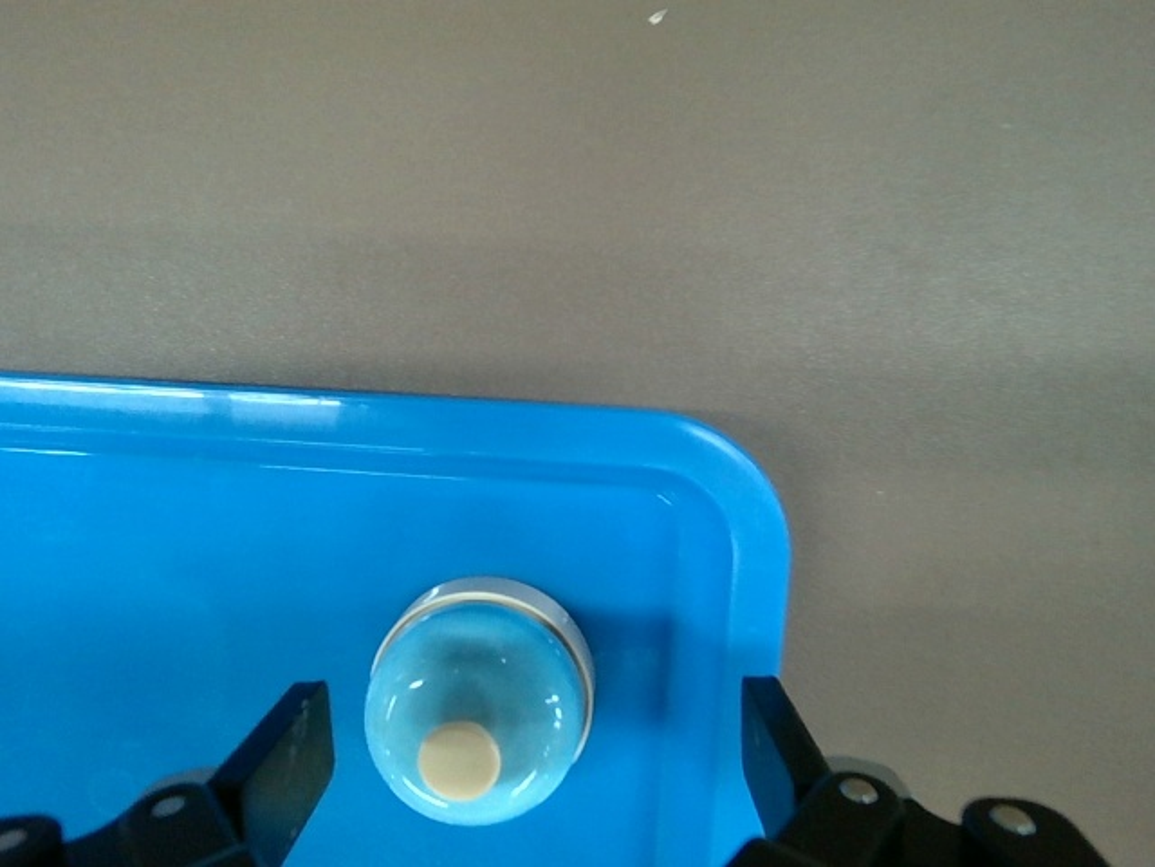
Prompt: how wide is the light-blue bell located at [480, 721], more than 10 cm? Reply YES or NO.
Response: NO

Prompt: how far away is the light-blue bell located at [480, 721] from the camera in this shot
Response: around 16.9 cm

